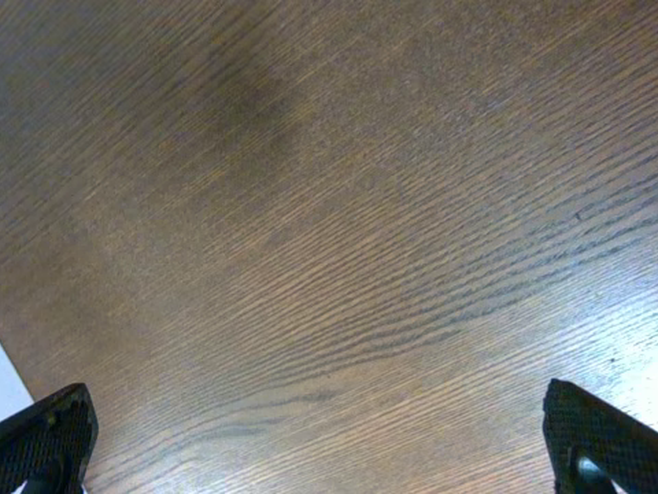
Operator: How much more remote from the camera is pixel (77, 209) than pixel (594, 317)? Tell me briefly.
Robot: Estimated 4.0 centimetres.
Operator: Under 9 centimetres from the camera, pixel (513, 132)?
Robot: Nope.
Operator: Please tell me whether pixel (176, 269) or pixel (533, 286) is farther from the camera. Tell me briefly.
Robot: It would be pixel (176, 269).
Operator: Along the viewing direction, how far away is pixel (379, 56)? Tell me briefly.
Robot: 21.1 centimetres, roughly.
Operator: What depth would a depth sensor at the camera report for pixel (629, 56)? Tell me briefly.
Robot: The camera is 19.3 centimetres from pixel (629, 56).
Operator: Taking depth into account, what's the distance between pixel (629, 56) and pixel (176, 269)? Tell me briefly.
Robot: Roughly 24.2 centimetres in a straight line.
